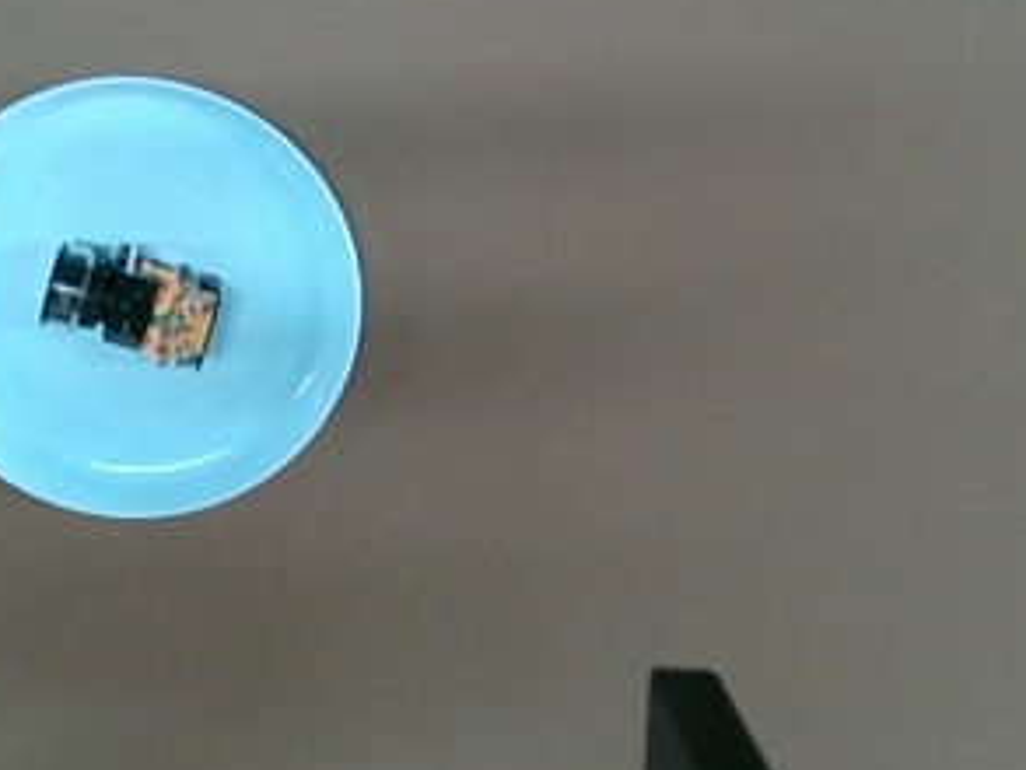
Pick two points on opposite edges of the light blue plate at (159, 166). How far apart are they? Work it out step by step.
True size ≈ 18.3 cm
Edges: (129, 78), (129, 516)
Apparent size = 516 - 78 = 438 px
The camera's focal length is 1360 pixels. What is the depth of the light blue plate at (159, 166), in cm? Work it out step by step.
Depth = focal length * true size / apparent size = 1360 * 18.3 / 438 = 56.8 cm
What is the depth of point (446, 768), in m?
0.617
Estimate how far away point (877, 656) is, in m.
0.615
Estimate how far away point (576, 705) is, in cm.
61.3
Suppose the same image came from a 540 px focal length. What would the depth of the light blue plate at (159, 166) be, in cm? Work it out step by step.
Depth = focal length * true size / apparent size = 540 * 18.3 / 438 = 22.6 cm
